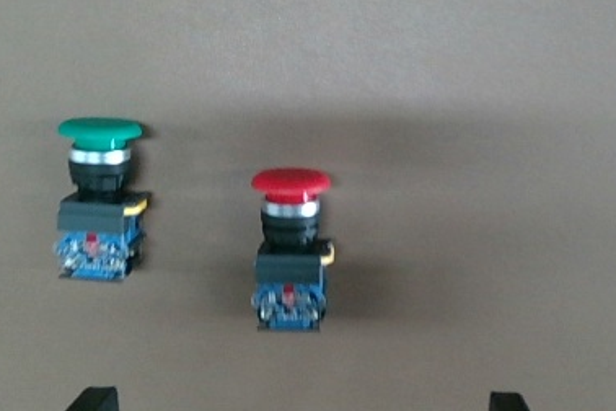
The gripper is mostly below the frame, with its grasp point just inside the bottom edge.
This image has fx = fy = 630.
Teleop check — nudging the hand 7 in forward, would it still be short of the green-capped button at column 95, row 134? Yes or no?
no
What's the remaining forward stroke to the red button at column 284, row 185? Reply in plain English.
Around 5.6 in to go.
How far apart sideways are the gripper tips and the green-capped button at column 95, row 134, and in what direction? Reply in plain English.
Roughly 4.3 in to the left.
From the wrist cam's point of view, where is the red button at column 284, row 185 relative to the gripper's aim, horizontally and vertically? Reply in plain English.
Move the gripper 0.8 in to the left and 1.6 in up.
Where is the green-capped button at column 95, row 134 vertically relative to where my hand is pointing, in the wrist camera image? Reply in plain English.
Target offset 2.5 in up.
